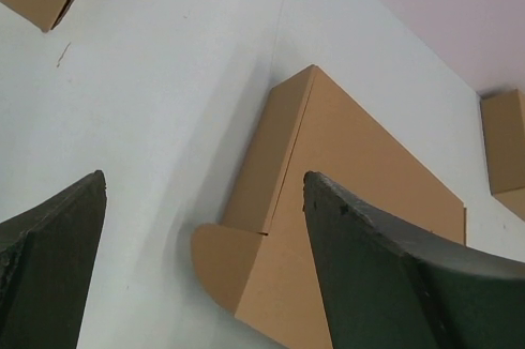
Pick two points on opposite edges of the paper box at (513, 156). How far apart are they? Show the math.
True span ≈ 20.1 cm
Opposite edges: (513, 91), (513, 211)
Span in the image = 211 − 91 = 120 px
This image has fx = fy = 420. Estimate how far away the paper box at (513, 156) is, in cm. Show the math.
Distance from the camera = focal length × true span / span in the image = 420 × 20.1 / 120 = 70.3 cm
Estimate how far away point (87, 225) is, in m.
0.129
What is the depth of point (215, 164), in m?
0.371
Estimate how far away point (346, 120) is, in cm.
39.2
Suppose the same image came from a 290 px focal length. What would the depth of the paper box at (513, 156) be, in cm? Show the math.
Distance from the camera = focal length × true span / span in the image = 290 × 20.1 / 120 = 48.6 cm
